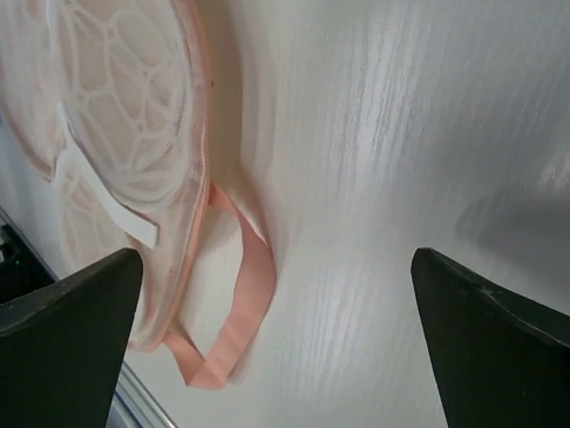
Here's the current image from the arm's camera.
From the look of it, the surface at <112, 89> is 11.0 in from the camera.
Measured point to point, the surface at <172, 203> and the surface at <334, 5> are 5.4 in apart.
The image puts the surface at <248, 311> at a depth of 10.4 in.
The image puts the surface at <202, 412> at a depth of 14.6 in.
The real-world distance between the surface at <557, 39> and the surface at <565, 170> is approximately 1.4 in.
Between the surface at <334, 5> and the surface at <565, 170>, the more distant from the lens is the surface at <334, 5>.
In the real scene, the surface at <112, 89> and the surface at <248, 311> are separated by 6.2 in, point to point.
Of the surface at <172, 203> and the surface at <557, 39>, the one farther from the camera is the surface at <172, 203>.
